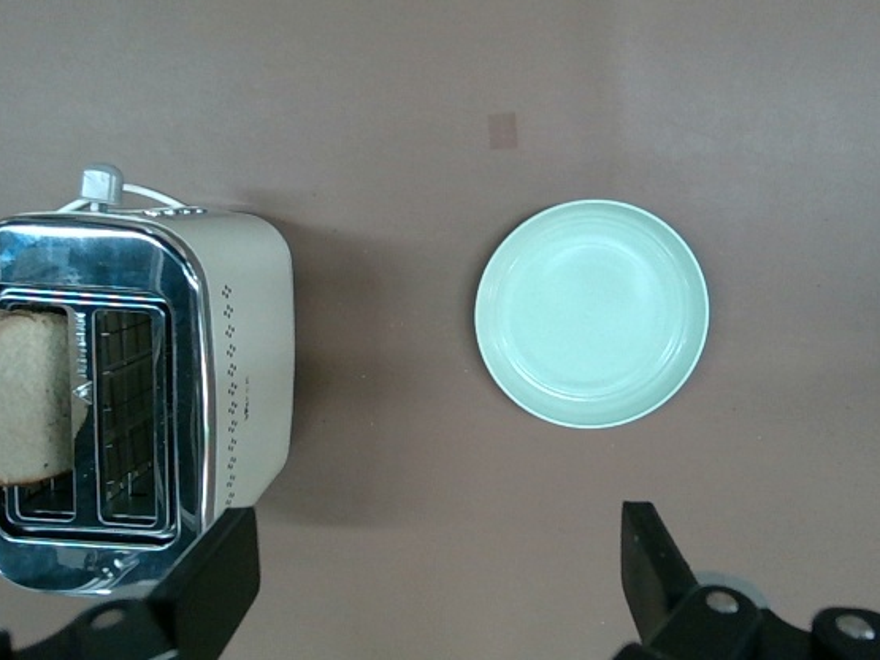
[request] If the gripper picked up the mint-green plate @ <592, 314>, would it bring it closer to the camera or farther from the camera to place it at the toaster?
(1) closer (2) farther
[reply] (1)
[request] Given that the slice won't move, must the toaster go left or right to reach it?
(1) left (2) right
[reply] (1)
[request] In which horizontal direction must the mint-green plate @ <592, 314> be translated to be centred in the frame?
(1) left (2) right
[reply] (1)
